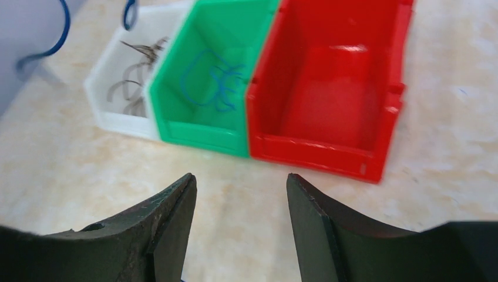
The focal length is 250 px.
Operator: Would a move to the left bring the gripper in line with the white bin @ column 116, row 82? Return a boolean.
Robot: true
